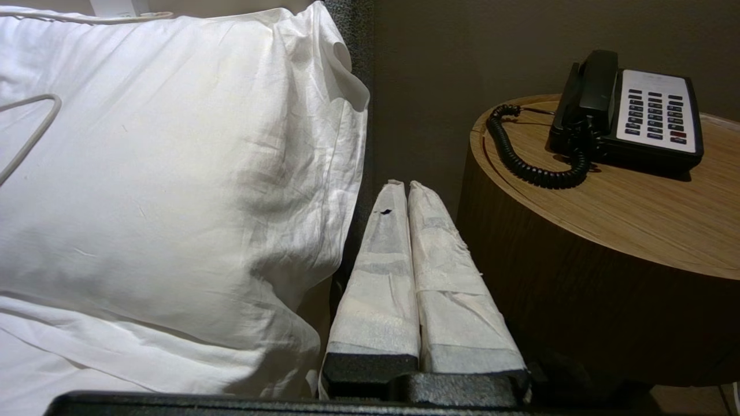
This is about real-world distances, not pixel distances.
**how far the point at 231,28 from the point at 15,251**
29.2 centimetres.

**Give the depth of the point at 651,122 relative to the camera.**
44.7 centimetres.

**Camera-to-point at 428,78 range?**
70.6 centimetres.

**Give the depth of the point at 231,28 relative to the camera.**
41.0 centimetres.

